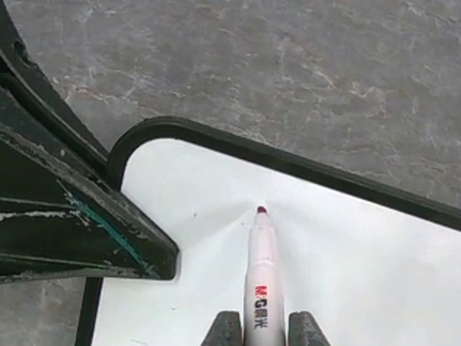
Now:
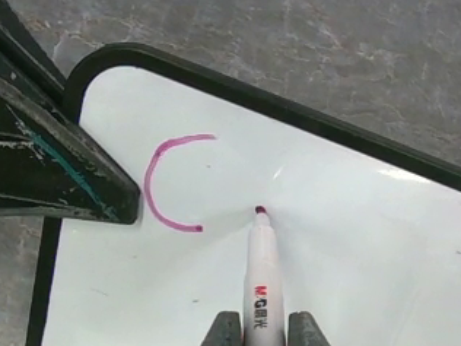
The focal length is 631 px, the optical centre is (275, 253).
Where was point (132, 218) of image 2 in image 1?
[171, 274]
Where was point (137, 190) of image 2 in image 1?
[177, 249]
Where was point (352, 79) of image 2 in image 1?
[347, 117]
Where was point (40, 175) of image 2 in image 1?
[85, 240]
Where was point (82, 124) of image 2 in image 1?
[124, 192]
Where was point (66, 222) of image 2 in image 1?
[107, 281]
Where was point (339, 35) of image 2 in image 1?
[332, 76]
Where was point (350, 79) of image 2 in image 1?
[346, 117]
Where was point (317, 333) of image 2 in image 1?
on the gripper
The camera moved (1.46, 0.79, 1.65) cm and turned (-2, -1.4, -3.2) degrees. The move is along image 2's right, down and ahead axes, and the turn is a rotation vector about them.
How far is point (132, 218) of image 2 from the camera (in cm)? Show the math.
Match in image 1: (171, 274)
Lens distortion: small
With the camera's turn undone = (171, 274) rotated by (2, 1.4, 3.2) degrees = (186, 247)
Parallax in x = 186 − 132 = 54 px
Pixels from centre = 186 − 275 = -89 px
Depth = (focal length × move right − pixels from centre × move ahead) ÷ parallax = (631 × 1.46 − (-89) × 1.65) ÷ 54 = (921.26 − (-146.85)) ÷ 54 = 1068.11 ÷ 54 = 19.8 cm
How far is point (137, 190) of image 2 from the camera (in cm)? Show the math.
Match in image 1: (177, 249)
Lens distortion: small
With the camera's turn undone = (177, 249) rotated by (2, 1.4, 3.2) degrees = (194, 222)
Parallax in x = 194 − 137 = 57 px
Pixels from centre = 194 − 275 = -81 px
Depth = (focal length × move right − pixels from centre × move ahead) ÷ parallax = (631 × 1.46 − (-81) × 1.65) ÷ 57 = (921.26 − (-133.65)) ÷ 57 = 1054.91 ÷ 57 = 18.5 cm
